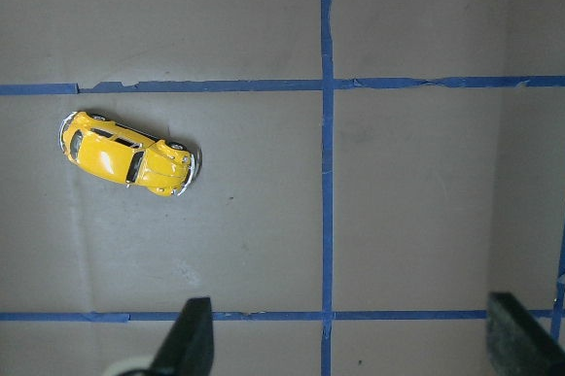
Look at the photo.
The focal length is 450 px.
How far left or right should I steer the arm to line up with the yellow beetle car?
Answer:
Left by 18.2 centimeters
To point directly at the yellow beetle car, which way does the arm need to shift in the wrist camera view, upward or downward?
Answer:
Up
What distance along the pointing axis separates the jaws from the yellow beetle car?
Answer:
23.5 centimeters
